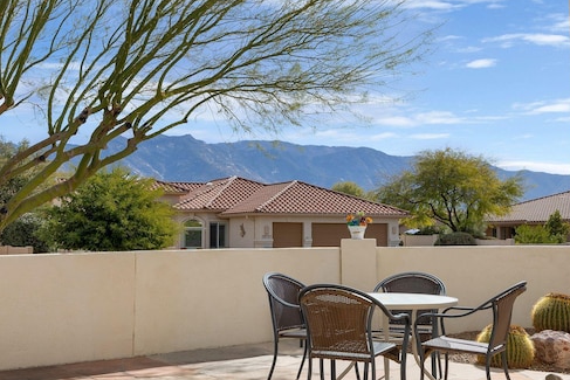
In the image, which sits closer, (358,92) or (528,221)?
(358,92)

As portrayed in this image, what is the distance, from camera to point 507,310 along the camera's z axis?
568cm

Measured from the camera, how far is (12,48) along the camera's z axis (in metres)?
10.5

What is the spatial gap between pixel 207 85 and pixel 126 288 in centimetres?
399

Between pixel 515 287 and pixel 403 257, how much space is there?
4278 mm

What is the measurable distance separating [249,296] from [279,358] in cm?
133

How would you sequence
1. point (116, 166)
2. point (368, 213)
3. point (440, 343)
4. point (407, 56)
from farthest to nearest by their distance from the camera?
point (368, 213), point (116, 166), point (407, 56), point (440, 343)

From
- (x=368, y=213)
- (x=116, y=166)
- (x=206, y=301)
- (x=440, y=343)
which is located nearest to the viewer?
(x=440, y=343)

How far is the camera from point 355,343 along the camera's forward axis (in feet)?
17.3

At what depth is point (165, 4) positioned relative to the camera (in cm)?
1012

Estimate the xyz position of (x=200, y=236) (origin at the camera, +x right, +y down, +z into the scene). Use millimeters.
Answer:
(-4073, 2265, 34213)

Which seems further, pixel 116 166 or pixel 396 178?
pixel 396 178

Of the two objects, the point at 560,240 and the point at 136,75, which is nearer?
the point at 136,75

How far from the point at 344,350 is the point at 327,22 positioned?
20.4 ft

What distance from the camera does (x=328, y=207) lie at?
33.4 metres

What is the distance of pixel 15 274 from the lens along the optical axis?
7.43 meters

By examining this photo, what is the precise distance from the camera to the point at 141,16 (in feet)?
33.6

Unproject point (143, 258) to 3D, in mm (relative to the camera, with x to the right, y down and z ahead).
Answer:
(-1671, 815, 8363)

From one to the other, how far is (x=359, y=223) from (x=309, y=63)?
8.50 feet

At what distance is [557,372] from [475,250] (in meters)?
2.94

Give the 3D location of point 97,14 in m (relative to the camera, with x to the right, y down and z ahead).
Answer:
(-2.82, -2.65, 10.70)

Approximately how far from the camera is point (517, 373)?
720cm

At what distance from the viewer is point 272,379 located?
6860 mm
